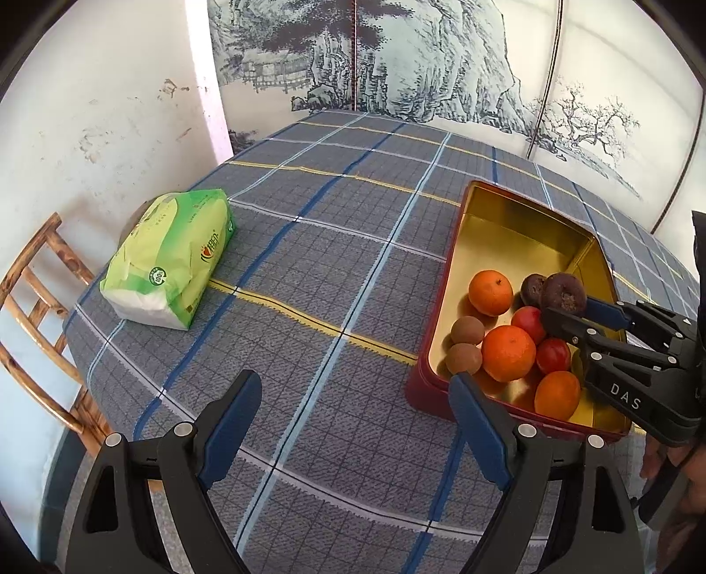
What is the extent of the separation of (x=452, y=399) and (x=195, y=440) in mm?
99

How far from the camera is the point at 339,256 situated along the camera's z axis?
0.249 metres

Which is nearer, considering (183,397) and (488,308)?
(183,397)

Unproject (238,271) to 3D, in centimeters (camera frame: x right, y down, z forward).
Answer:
(-10.7, -2.6, 23.5)

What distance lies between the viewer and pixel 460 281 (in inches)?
9.11

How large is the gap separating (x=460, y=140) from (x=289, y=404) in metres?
0.571

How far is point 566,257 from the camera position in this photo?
0.847 feet

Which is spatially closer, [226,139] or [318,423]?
[318,423]

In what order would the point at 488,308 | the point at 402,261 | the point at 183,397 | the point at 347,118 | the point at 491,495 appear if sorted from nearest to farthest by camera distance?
the point at 491,495 → the point at 183,397 → the point at 488,308 → the point at 402,261 → the point at 347,118

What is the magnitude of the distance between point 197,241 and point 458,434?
0.814 feet

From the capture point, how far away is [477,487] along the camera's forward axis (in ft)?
0.429

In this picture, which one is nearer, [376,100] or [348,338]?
[348,338]

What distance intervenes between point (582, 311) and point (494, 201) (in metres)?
0.164

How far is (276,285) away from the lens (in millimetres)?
224

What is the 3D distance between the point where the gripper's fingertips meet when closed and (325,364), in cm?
5.9

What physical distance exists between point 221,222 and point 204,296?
71mm

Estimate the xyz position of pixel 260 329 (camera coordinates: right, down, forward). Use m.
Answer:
(-0.071, 0.023, 0.198)

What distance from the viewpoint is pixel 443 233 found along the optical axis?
27.3 centimetres

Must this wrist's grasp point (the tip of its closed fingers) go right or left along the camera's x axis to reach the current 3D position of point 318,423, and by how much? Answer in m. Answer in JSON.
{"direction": "left", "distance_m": 0.022}

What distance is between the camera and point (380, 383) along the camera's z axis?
0.581ft

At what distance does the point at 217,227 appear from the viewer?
0.220 metres

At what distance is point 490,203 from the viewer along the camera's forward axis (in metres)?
0.267

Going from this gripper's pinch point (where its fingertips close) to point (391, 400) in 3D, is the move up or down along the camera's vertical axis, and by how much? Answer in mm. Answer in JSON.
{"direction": "down", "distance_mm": 32}

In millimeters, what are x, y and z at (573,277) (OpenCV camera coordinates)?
(172, -17, 160)

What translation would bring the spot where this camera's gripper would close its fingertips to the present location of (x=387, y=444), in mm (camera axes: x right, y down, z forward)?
(21, 57, 21)

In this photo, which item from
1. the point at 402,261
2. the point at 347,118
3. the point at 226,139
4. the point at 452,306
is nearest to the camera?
the point at 452,306

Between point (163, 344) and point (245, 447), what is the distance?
0.115 metres
